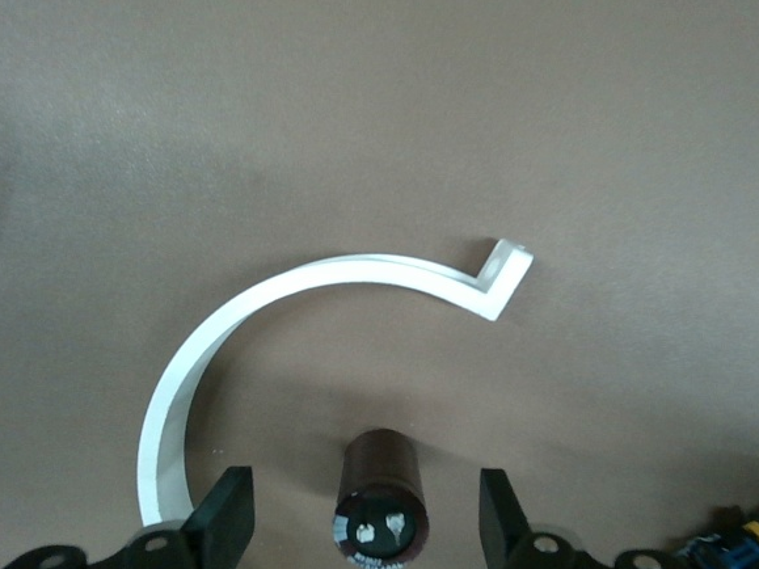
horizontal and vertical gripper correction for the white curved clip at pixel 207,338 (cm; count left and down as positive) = 5.0, -5.5
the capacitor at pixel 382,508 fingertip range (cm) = 1.4
